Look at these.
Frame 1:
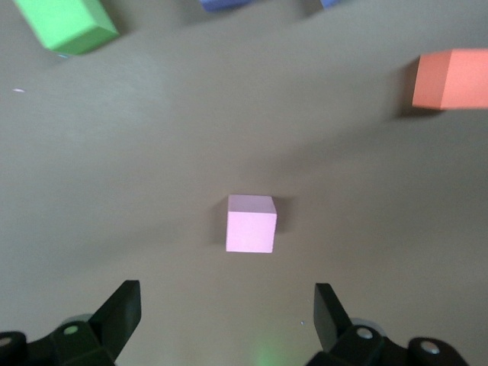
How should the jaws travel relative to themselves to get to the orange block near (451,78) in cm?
right: 24.1; up: 16.9; forward: 18.1
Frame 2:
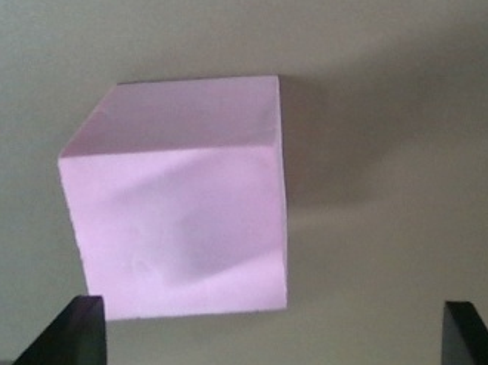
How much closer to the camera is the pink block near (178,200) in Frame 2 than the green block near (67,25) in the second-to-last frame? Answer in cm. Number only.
13.9
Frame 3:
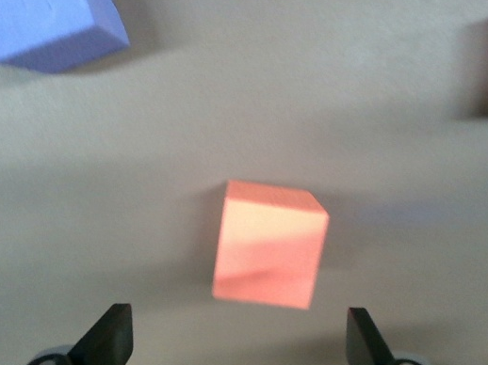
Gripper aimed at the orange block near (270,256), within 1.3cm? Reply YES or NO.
NO
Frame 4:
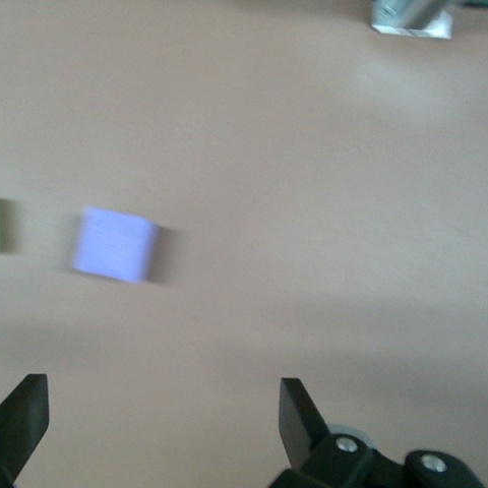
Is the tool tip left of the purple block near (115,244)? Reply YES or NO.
NO
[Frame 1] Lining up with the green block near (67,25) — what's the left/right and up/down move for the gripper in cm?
left: 17.4; up: 21.5
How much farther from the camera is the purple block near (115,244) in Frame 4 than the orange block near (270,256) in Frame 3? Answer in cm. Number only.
16.9
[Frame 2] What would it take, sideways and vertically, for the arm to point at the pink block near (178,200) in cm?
left: 2.7; up: 3.7
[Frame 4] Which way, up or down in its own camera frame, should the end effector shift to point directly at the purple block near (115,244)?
up
